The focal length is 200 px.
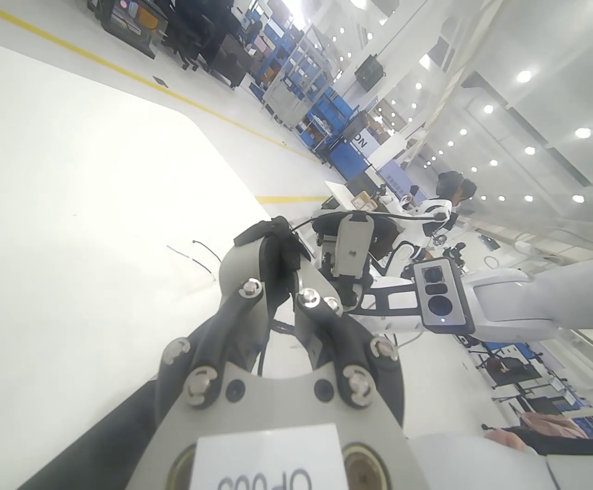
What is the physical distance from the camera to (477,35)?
3.939m

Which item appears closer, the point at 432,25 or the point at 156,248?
the point at 156,248

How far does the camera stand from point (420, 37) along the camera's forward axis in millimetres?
4516

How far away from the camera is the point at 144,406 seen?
8.28 inches

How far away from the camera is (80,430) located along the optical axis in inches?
6.98

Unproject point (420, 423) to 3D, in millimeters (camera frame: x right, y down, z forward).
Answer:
(1161, 1536, 1765)

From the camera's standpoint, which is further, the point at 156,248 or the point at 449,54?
the point at 449,54

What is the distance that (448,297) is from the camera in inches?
7.28

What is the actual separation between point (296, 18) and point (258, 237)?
6.738m

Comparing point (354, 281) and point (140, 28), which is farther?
point (140, 28)

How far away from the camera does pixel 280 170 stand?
316.9 cm

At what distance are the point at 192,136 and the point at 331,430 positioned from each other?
28.20 inches

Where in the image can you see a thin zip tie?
(302, 224)

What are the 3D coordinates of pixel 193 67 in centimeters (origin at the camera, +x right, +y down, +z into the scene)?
(-135.0, -259.2, 303.7)

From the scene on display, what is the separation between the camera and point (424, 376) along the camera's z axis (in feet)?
7.695

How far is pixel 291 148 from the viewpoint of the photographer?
4.257 m

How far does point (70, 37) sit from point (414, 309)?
2.811 m

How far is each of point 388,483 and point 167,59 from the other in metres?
3.830
